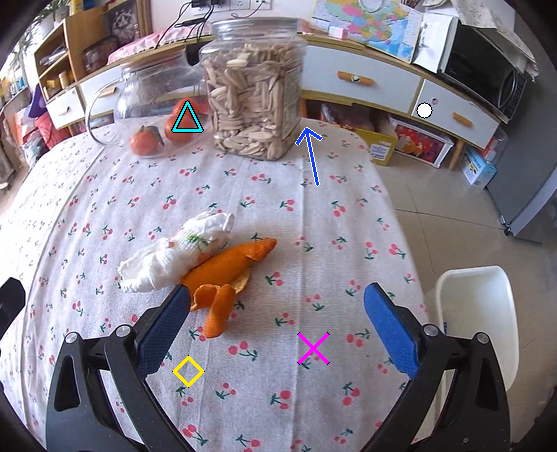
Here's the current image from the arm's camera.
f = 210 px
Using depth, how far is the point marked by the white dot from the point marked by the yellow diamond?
That's roughly 92.3 cm.
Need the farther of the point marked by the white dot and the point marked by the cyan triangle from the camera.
The point marked by the white dot, it's more distant.
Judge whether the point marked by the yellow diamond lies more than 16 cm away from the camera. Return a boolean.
false
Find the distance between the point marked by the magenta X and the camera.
Somewhere near 12.3 cm.
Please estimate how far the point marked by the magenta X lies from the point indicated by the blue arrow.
That's roughly 24.9 cm.
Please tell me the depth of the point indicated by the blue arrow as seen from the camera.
26.0 cm.
